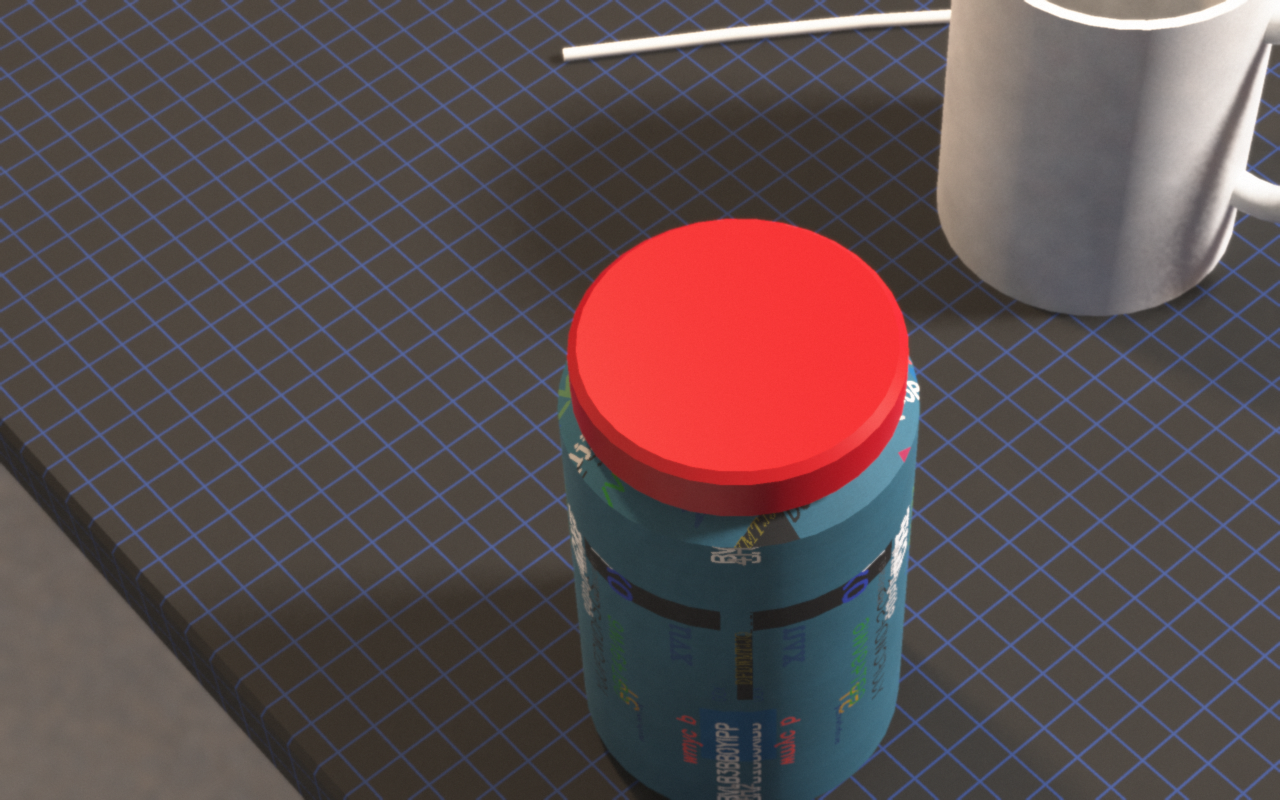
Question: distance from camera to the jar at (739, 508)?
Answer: Close to 54.8 centimeters.

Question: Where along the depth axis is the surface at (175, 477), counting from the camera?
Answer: Roughly 71.9 centimeters.

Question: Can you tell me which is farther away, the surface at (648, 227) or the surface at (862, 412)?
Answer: The surface at (648, 227) sits farther back.

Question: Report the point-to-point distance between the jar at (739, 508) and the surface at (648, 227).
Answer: roughly 23.2 centimeters

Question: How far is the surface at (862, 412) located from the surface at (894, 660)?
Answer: Looks like 10.5 centimeters.

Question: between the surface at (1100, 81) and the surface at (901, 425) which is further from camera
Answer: The surface at (1100, 81) sits farther back.

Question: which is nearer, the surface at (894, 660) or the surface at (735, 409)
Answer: The surface at (735, 409) is nearer.

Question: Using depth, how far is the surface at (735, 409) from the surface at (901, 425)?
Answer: Close to 4.0 centimeters.

